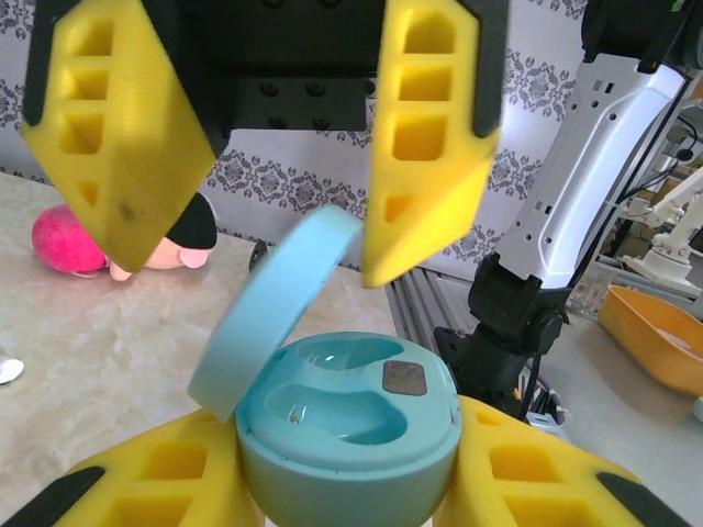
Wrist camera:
**Question:** Of the spot at (132, 137) and the pale blue-green charging case near (346, 422), is the latter farther from the camera? True or false?
**Answer:** False

**Question:** Does the spot at (570, 43) or the spot at (47, 447) sit farther from the camera?
**Answer:** Farther: the spot at (570, 43)

**Question:** Does the spot at (260, 62) appear closer to the camera than the spot at (32, 91) in this picture? True or false?
**Answer:** False

**Question:** Camera distance of the spot at (361, 175)? Report lengths in m.
**Answer:** It's about 0.701 meters away.

**Question:** From the camera, how far is the spot at (477, 131)? Report lengths in m.
**Answer:** Its depth is about 0.086 meters.

